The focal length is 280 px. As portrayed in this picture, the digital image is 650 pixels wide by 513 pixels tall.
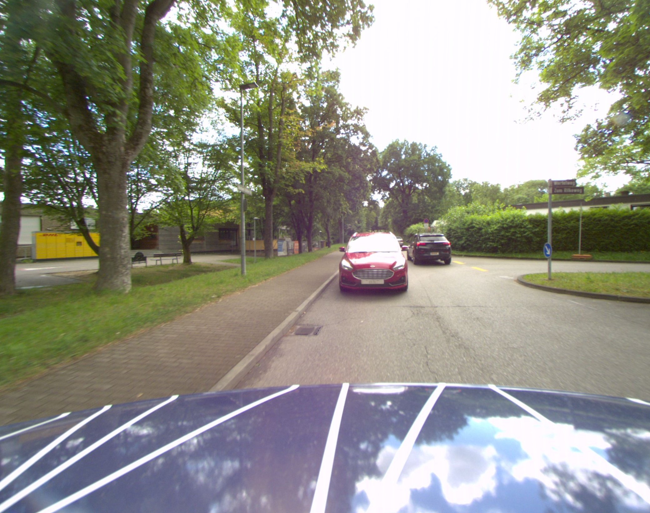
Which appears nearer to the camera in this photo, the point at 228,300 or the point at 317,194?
the point at 228,300

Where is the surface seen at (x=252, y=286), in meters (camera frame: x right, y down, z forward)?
(-2.06, 0.85, 8.52)

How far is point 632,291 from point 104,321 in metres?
11.0

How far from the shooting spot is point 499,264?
14068 millimetres

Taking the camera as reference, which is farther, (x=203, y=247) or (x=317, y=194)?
(x=203, y=247)

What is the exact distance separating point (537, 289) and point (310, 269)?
27.7ft

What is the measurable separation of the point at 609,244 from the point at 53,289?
1034 inches

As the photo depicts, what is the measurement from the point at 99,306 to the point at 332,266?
9329mm

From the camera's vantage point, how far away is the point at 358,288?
7.02 meters

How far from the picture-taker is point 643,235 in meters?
13.5

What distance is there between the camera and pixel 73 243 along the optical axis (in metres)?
22.5

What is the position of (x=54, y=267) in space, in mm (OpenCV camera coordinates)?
(-17240, 606, 19813)

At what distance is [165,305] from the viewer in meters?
6.18

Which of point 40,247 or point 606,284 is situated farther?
point 40,247

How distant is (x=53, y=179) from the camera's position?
11.8 m

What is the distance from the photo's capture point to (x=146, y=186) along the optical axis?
1246cm

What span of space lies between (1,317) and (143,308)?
6.34m

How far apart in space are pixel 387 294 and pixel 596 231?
15426 mm

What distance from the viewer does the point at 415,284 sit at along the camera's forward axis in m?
9.21

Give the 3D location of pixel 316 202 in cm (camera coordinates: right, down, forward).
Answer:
(-53, -413, 2145)

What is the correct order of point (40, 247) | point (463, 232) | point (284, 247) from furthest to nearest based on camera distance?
point (284, 247) → point (40, 247) → point (463, 232)

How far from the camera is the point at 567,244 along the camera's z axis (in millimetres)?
15394

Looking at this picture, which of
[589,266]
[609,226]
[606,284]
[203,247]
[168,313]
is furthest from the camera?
[203,247]
